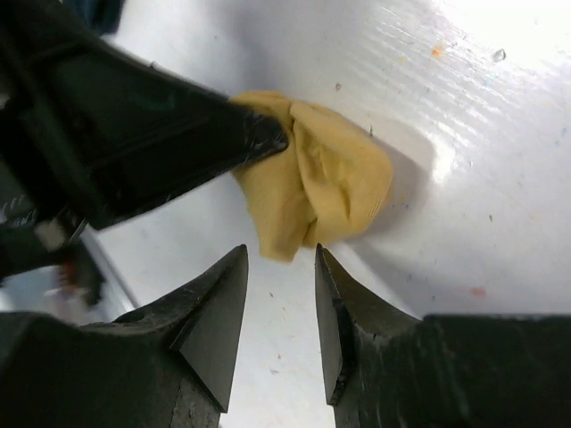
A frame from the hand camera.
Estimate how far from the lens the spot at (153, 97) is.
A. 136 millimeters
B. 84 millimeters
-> A.
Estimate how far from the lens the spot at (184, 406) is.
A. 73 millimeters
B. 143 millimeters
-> A.
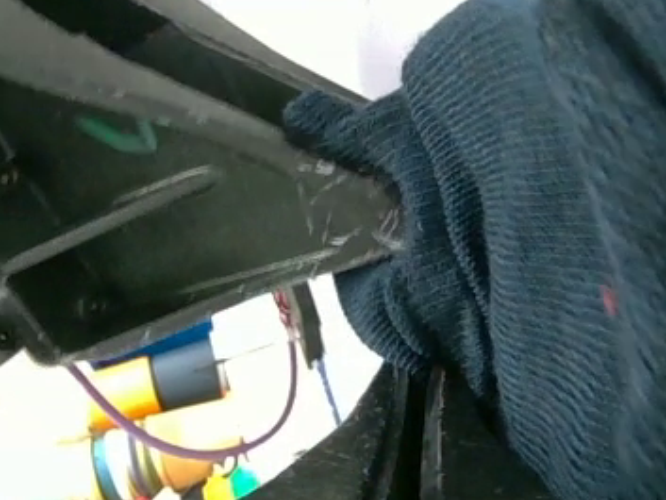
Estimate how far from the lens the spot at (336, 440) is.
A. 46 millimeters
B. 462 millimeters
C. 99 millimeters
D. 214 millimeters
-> C.
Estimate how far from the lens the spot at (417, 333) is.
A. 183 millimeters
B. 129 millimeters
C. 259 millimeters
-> B.
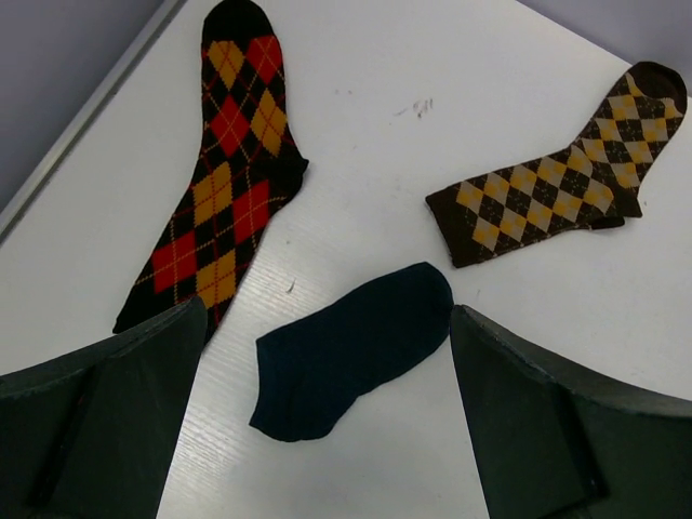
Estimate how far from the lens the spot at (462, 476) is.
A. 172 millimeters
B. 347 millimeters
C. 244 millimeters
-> B.
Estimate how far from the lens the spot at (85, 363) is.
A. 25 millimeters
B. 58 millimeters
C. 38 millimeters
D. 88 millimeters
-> D.
